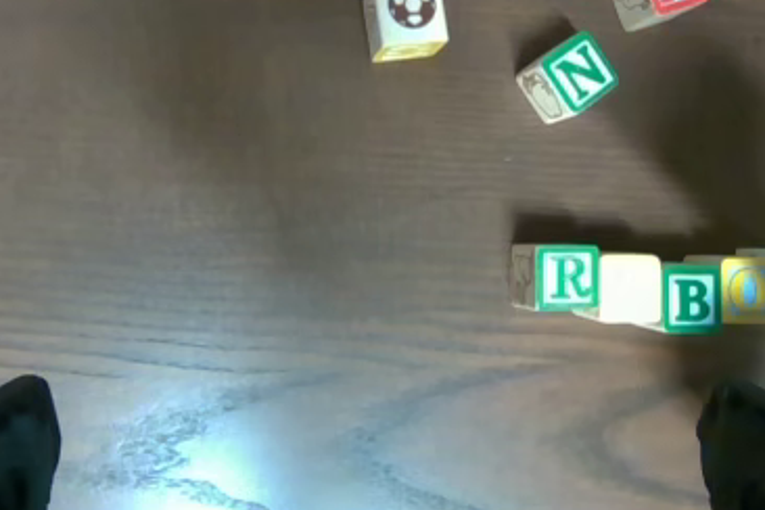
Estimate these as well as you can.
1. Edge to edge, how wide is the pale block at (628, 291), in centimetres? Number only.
3.0
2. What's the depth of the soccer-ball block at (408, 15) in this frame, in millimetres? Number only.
294
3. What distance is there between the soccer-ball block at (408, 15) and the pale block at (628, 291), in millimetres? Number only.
155
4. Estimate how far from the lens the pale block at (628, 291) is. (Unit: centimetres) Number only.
30.0
